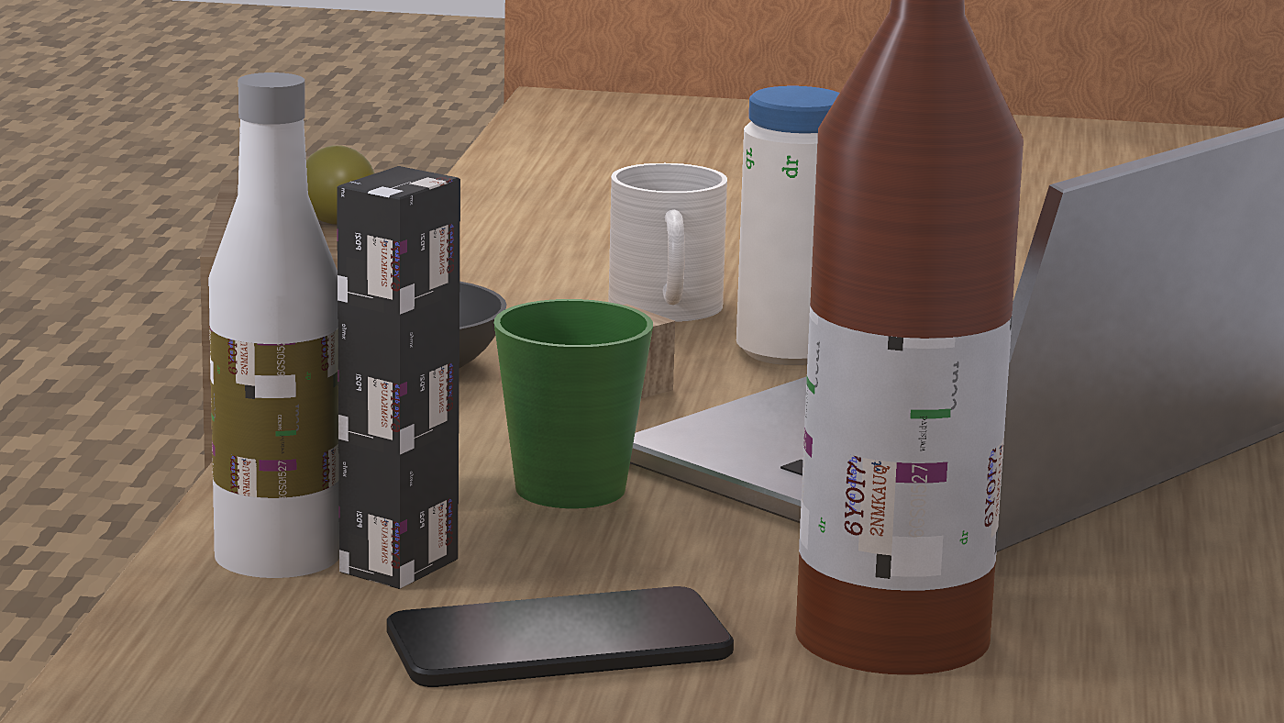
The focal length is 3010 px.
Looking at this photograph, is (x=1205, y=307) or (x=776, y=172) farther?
(x=776, y=172)

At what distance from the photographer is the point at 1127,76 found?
2.310 metres

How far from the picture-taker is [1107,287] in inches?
55.39

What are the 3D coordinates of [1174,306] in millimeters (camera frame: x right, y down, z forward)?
(260, -27, 1467)

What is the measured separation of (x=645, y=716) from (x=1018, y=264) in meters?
0.738

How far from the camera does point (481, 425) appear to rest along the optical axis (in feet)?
5.302

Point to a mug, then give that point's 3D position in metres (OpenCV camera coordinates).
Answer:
(668, 239), at (0.015, -0.071, 1.755)

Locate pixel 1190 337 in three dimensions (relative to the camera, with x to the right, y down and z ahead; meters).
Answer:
(0.273, -0.012, 1.497)

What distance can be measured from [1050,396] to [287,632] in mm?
374

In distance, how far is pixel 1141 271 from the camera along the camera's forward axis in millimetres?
1423

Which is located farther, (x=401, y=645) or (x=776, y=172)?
(x=776, y=172)

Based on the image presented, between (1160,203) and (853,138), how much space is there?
0.695 feet

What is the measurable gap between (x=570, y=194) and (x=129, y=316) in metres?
2.201

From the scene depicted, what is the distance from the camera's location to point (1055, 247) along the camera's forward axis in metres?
1.352

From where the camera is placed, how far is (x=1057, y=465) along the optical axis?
1460mm

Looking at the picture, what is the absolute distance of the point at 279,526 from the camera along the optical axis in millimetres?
1398

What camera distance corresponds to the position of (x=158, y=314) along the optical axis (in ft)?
13.726

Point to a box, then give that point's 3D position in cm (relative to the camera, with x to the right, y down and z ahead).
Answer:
(398, 373), at (-11.0, 0.6, 136.3)

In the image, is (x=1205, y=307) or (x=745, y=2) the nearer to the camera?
(x=1205, y=307)
